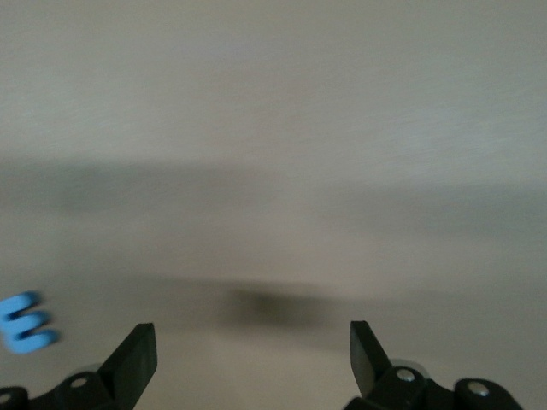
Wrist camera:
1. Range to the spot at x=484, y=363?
~0.216 m
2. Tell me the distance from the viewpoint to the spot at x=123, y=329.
~0.218 m
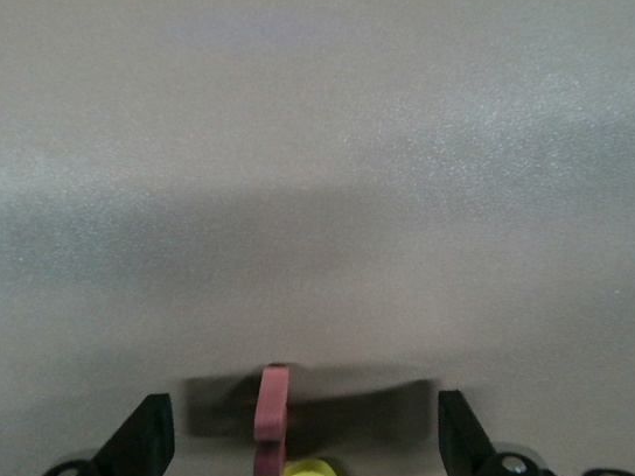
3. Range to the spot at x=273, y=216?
~0.151 m
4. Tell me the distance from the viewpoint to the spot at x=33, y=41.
~0.148 m
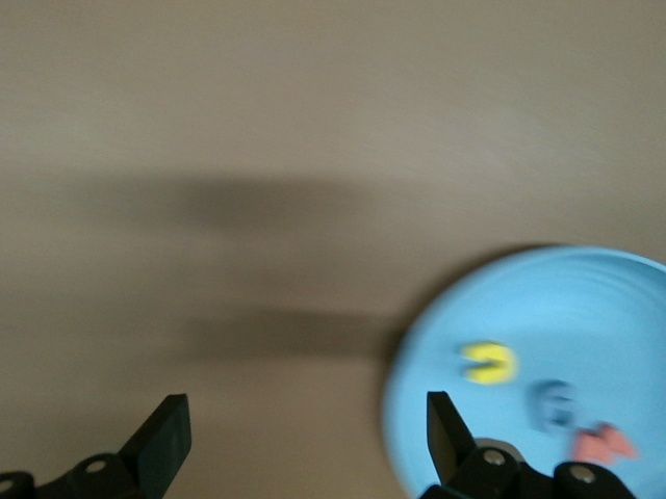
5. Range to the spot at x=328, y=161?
~0.235 m
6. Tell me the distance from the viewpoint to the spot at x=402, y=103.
~0.227 m
